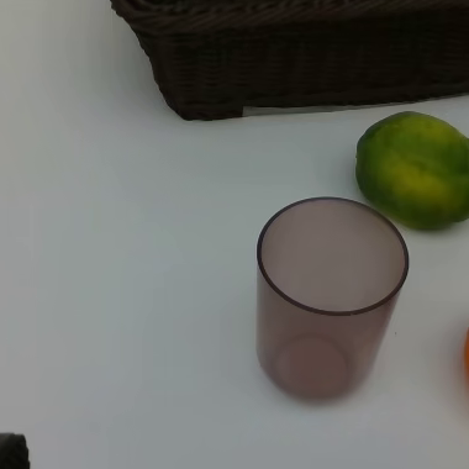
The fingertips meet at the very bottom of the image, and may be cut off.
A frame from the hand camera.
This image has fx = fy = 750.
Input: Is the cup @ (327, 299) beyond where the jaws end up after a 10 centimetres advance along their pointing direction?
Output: Yep
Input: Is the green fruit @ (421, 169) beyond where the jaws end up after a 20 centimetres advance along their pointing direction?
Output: Yep
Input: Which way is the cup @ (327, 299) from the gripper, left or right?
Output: Right
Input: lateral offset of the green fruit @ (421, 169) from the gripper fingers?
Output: Right 0.104 metres
